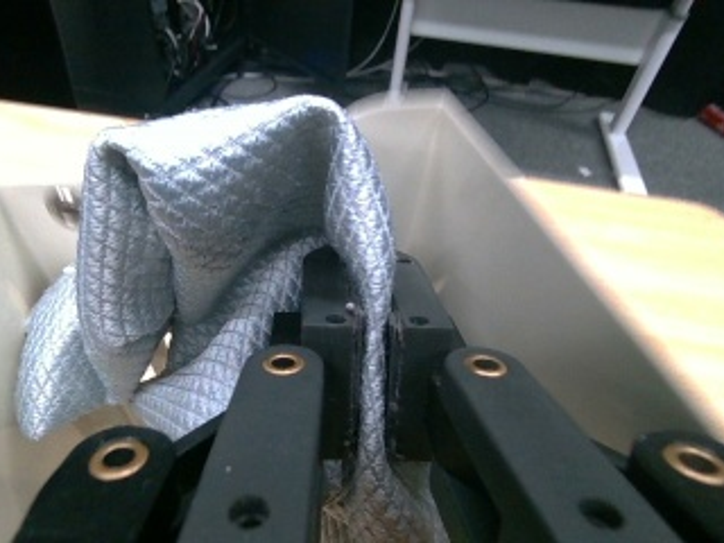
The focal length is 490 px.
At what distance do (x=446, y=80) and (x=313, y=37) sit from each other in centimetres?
58.0

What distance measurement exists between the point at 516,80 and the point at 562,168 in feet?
1.84

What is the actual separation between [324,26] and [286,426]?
1.61 meters

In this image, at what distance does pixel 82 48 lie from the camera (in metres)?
1.18

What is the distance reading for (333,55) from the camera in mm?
1531

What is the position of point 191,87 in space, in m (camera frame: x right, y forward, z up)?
(-0.556, 1.551, 0.601)

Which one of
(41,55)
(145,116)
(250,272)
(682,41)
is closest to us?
(250,272)

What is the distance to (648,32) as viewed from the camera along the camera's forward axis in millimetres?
1484

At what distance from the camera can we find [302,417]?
0.06 m

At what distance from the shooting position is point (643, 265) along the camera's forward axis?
32.3cm

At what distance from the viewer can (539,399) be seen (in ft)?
0.22

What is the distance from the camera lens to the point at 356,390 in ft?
0.27

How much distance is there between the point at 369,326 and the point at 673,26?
172.7 cm

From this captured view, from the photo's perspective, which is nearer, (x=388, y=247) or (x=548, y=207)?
(x=388, y=247)

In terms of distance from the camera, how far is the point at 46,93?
3.999 feet

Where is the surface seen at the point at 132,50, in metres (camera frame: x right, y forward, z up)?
(-0.628, 1.285, 0.604)

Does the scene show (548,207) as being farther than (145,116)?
No

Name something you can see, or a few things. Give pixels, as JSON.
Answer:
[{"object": "quilted diamond weave", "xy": [209, 261]}]
